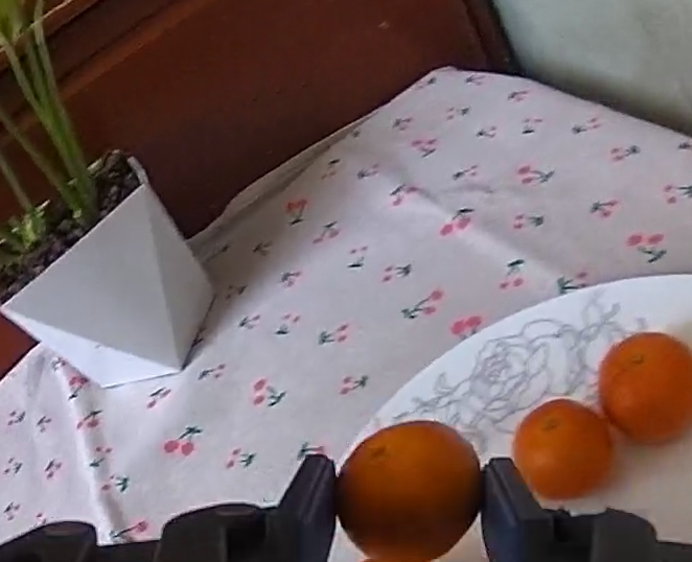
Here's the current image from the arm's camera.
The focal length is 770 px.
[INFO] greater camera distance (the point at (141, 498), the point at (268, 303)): point at (268, 303)
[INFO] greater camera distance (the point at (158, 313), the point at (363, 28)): point at (363, 28)
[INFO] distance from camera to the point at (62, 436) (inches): 14.9
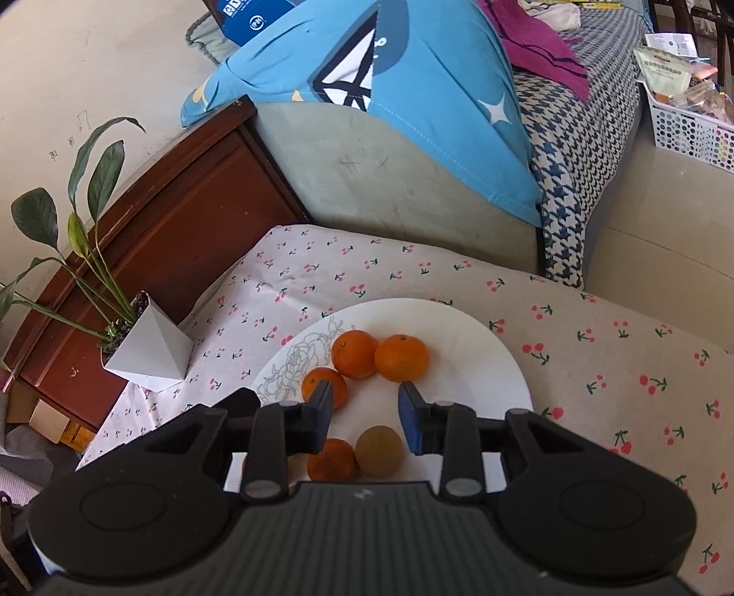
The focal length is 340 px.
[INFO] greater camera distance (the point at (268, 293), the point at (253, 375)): point at (268, 293)
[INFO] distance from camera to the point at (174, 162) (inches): 12.8
